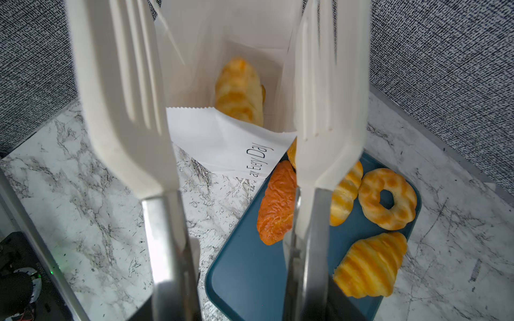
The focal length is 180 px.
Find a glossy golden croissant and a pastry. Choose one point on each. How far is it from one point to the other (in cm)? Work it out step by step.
Glossy golden croissant: at (365, 274), depth ≈ 28.8 cm
Pastry: at (379, 179), depth ≈ 34.0 cm
Offset across the image ≈ 14.9 cm
Depth offset = 34.0 − 28.8 = 5.2 cm
Total distance = √(offset across the image² + depth offset²) = √(14.9² + 5.2²) = 15.8 cm
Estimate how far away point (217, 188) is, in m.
0.370
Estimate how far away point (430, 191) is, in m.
0.362
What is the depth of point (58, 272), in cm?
33.8
